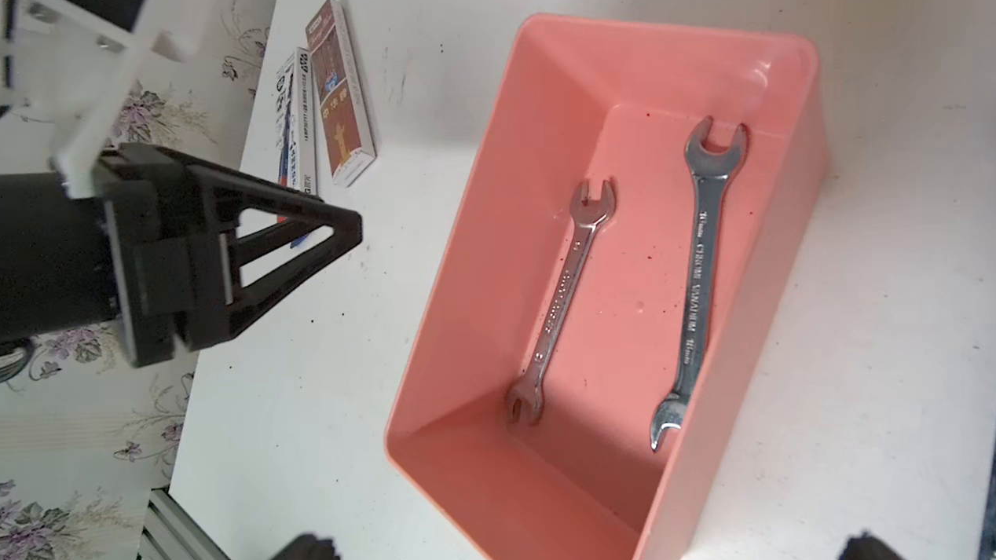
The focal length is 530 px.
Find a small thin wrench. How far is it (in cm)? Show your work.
Position in the image: (588, 213)
Edges: (520, 422), (594, 201)
Apparent size = √((594 - 520)² + (422 - 201)²) = 233 px
True size ≈ 13.8 cm
Distance = focal length × true size / apparent size = 530 × 13.8 / 233 = 31.4 cm
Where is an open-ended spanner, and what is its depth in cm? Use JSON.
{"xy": [714, 166], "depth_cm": 28.7}
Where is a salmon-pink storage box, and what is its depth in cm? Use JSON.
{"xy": [578, 507], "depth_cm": 29.2}
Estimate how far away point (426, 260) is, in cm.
41.7
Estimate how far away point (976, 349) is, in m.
0.217
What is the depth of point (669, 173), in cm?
30.6
